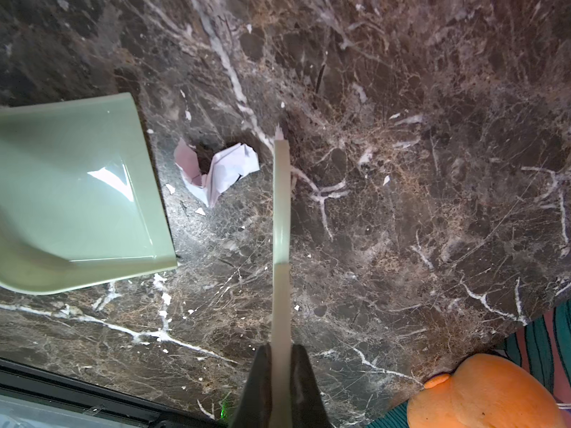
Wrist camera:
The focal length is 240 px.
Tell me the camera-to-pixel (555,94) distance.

It's 20.8 cm away.

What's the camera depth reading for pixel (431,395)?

Its depth is about 39.0 cm.

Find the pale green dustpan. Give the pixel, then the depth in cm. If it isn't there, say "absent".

(49,192), 17.4 cm

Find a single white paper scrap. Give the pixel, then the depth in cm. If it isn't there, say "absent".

(220,170), 17.8 cm

